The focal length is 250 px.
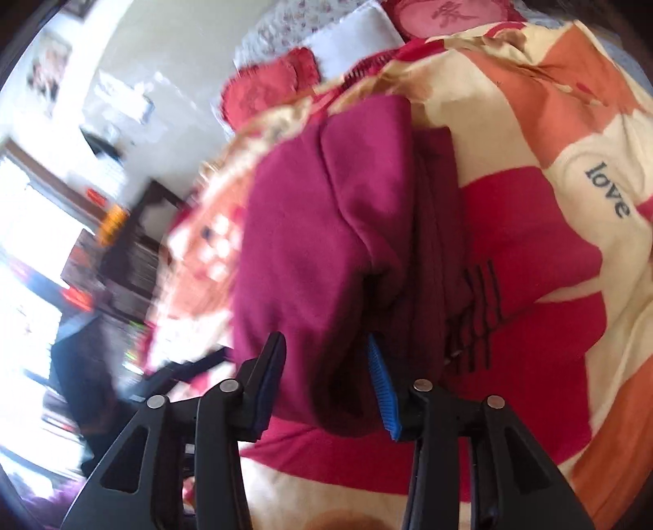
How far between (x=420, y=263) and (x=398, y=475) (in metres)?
0.133

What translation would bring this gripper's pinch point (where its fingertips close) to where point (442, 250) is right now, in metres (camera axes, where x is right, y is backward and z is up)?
(0.067, -0.008, 0.050)

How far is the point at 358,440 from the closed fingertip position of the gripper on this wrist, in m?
0.080

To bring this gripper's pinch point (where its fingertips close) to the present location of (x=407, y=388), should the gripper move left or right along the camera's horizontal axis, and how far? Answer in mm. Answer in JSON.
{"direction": "right", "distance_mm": 26}

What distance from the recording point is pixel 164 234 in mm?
2007

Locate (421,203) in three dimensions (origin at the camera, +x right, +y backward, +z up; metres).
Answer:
(0.057, -0.142, 0.043)

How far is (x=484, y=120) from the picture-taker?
160 millimetres

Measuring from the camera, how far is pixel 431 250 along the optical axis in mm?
133

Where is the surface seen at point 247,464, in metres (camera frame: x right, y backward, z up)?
(-0.076, -0.179, -0.182)

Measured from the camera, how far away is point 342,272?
0.122 m

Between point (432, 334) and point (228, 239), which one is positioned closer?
point (432, 334)

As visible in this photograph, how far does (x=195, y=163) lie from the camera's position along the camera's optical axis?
4.570ft

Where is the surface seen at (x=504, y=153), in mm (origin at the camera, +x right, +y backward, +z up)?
(142, -147, 96)

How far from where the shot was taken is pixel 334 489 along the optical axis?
0.426 ft

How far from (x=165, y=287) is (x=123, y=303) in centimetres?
181.6

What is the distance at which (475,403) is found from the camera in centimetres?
6.6

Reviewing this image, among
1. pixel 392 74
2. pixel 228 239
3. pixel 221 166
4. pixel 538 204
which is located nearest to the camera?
pixel 538 204

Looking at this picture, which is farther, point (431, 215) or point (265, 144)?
point (265, 144)

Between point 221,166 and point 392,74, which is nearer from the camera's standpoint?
point 392,74

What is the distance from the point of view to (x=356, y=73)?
0.331m

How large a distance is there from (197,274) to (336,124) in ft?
1.158

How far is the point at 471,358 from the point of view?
121 millimetres

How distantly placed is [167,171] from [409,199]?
1887 millimetres

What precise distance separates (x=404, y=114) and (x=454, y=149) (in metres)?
0.053

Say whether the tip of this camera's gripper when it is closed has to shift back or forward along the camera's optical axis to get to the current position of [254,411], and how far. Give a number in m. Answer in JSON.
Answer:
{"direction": "back", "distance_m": 0.060}

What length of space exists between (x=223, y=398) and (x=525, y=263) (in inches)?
6.70

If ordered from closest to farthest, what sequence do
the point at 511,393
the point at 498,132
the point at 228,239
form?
the point at 511,393
the point at 498,132
the point at 228,239
